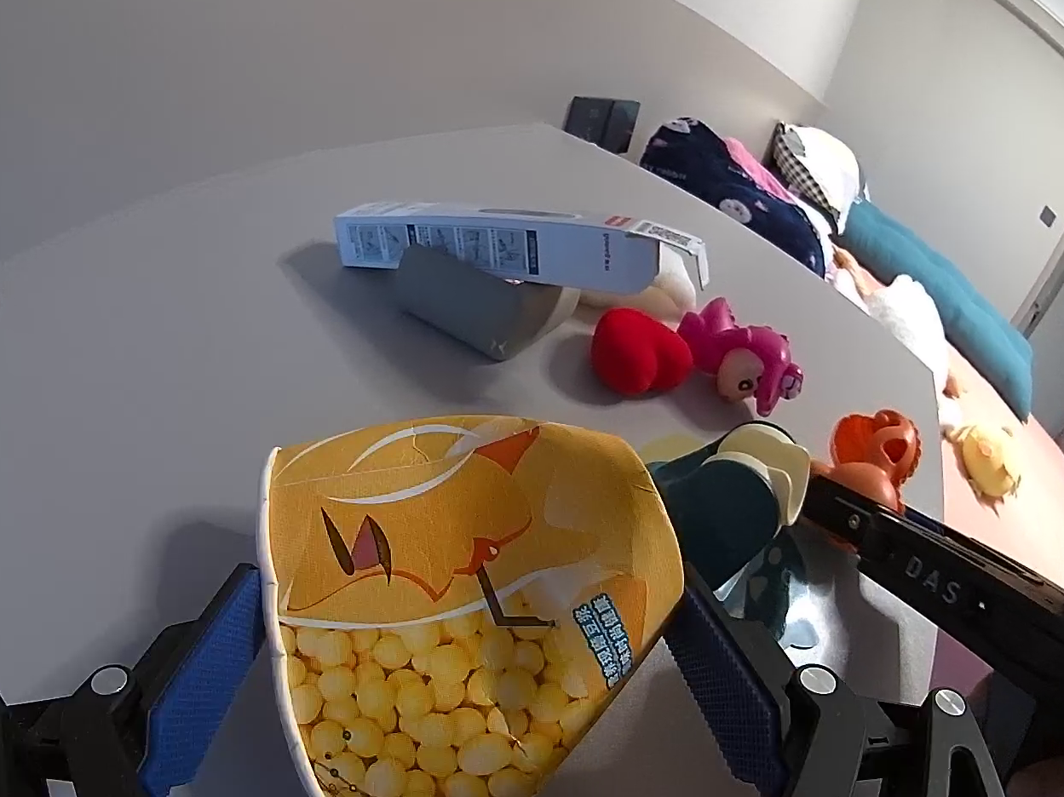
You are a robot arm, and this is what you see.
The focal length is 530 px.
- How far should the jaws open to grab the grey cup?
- Around 3.0 centimetres
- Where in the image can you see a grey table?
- <82, 428>
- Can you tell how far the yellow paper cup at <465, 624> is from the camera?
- Around 9.8 centimetres
